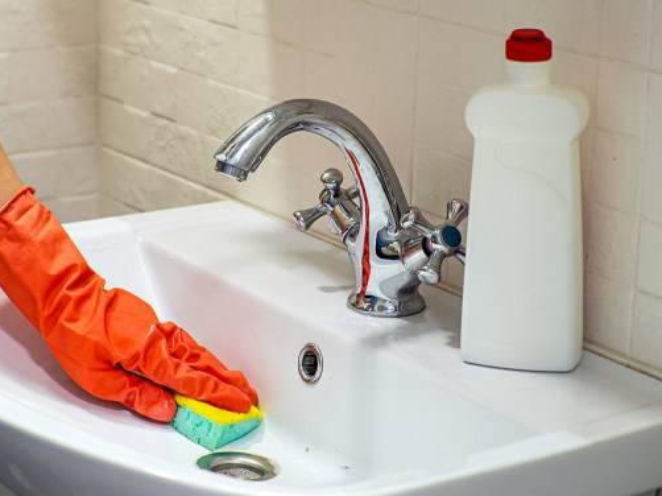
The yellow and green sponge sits 1.63m from the camera.
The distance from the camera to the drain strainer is 1.64m.
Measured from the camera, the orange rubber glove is 1.63m away.
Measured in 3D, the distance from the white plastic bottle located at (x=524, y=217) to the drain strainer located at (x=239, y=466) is 0.33m.
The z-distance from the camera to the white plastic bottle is 1.47m.
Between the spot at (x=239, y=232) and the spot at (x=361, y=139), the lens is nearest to the spot at (x=361, y=139).
